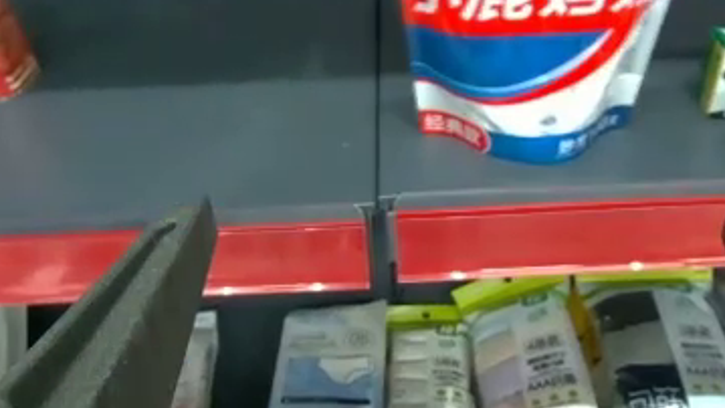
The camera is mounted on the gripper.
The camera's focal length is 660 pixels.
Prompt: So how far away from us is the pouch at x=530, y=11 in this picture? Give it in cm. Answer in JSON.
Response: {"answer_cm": 32.9}

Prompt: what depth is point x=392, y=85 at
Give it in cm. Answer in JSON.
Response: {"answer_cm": 46.4}

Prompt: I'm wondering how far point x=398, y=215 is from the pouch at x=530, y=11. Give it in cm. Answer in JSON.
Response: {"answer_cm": 12.2}

